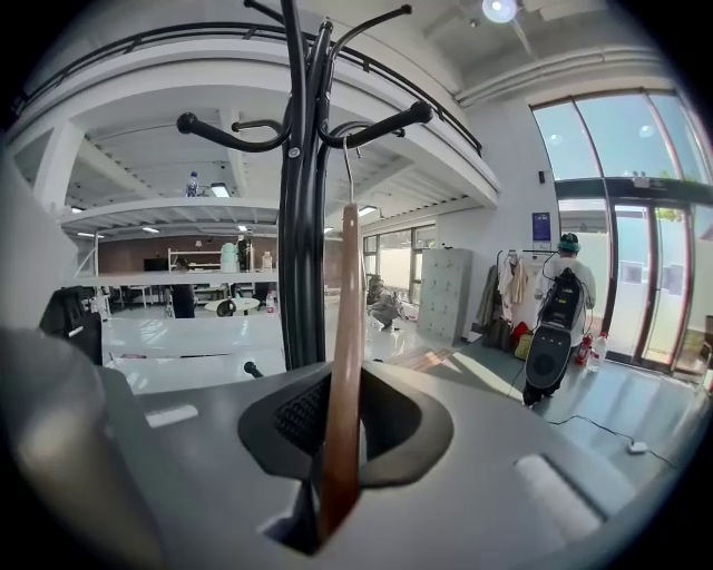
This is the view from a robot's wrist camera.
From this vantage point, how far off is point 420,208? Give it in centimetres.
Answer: 354.6 cm
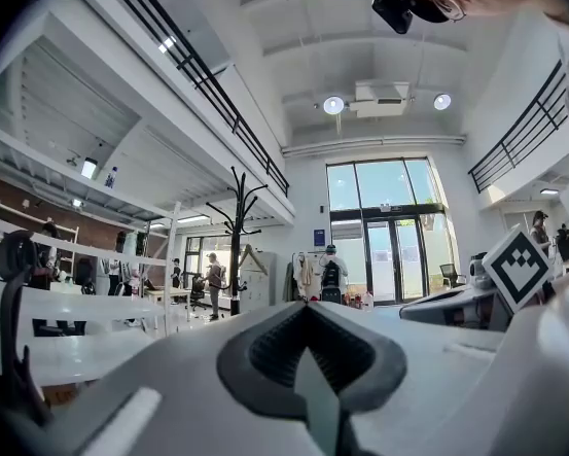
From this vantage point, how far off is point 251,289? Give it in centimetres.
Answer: 377.6 cm
